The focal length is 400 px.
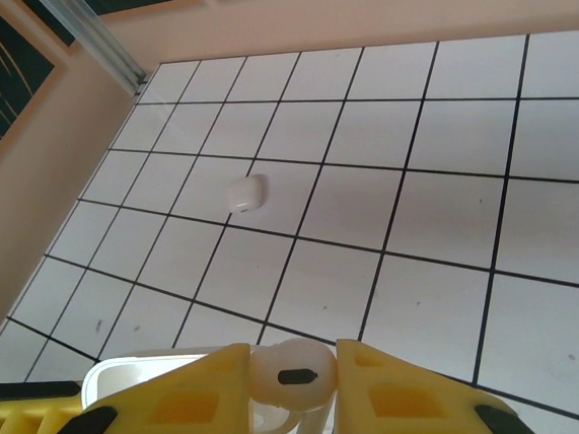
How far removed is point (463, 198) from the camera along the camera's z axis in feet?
1.311

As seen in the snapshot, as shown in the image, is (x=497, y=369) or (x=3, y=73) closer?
(x=497, y=369)

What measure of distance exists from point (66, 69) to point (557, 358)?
794mm

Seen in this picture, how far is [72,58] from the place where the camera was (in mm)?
696

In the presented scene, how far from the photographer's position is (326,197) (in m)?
0.463

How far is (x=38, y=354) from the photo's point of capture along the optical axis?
1.690ft

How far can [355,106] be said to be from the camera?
20.19 inches

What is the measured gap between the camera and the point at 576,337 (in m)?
0.311

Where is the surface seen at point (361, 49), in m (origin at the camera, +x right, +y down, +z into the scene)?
(0.101, -0.235, 0.560)

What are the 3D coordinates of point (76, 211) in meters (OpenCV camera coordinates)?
(-0.339, -0.009, 0.631)

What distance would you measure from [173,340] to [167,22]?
50.7cm

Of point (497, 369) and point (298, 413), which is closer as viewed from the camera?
point (298, 413)

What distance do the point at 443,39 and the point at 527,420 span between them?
0.441 meters

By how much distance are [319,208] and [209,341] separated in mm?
190

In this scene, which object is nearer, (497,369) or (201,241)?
(497,369)

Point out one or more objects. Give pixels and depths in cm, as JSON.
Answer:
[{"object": "earbud", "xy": [283, 364], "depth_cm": 8.7}, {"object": "aluminium post", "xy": [77, 20], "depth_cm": 67.8}]

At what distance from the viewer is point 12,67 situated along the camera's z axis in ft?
2.017

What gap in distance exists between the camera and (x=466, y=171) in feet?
1.350
